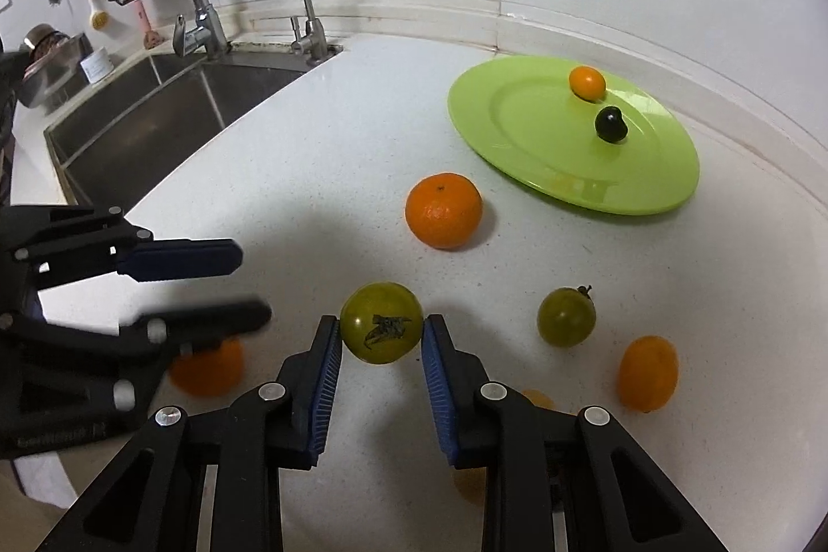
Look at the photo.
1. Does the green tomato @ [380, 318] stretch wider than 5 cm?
No.
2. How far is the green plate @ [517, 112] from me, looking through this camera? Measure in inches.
The camera is 10.4 in from the green plate @ [517, 112].
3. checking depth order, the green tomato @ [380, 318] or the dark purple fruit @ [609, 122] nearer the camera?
Closer: the green tomato
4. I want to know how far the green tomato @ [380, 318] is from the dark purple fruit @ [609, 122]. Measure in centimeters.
Close to 23.4 cm.
